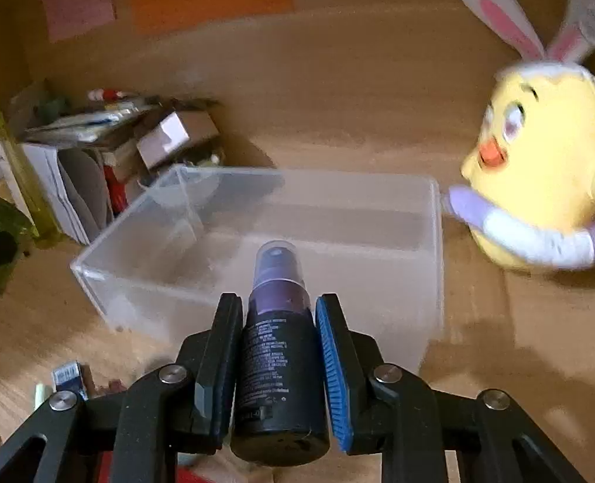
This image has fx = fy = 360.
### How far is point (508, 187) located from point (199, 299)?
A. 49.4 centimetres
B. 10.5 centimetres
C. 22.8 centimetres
C.

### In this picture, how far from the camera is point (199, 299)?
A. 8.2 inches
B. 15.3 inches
A.

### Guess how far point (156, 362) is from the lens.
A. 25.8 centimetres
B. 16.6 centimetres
A.

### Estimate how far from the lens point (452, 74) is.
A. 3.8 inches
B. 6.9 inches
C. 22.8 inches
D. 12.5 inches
D.

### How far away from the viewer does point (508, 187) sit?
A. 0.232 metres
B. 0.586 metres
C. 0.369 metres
A.

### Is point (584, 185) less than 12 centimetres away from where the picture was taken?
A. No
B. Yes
A.

